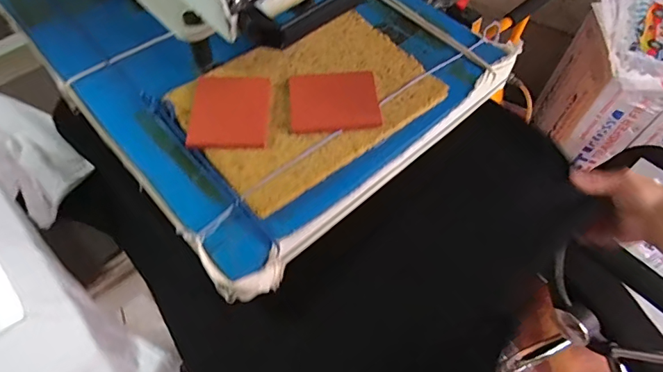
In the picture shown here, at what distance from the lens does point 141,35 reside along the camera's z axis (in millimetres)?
542

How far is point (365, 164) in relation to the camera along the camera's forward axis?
45.2 centimetres

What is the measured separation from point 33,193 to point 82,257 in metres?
0.127

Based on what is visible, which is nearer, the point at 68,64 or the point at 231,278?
the point at 231,278

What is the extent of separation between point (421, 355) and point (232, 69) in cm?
36.6

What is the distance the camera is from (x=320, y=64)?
19.87 inches

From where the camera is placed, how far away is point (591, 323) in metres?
0.876

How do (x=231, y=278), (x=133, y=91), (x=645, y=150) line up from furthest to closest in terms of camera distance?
(x=645, y=150) > (x=133, y=91) > (x=231, y=278)

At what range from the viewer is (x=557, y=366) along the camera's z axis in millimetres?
1327

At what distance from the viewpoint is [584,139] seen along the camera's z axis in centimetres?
130.1

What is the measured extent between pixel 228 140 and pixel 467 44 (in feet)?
1.016

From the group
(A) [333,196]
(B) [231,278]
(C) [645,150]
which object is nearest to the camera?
(B) [231,278]

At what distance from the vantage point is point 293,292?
0.469 meters

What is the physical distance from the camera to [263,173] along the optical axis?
429 mm

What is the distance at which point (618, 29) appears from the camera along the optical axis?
1.135m

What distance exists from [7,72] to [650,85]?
138.0 centimetres

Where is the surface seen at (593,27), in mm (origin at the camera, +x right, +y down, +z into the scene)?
(702, -425, 1214)

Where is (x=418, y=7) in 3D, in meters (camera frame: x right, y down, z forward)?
(0.109, -0.225, 0.571)

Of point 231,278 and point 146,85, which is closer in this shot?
point 231,278

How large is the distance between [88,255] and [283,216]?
358 millimetres

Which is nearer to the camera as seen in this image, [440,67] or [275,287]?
[275,287]

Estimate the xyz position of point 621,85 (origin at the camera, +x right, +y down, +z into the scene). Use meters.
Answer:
(0.673, -0.235, 1.053)

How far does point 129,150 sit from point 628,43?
3.907 feet
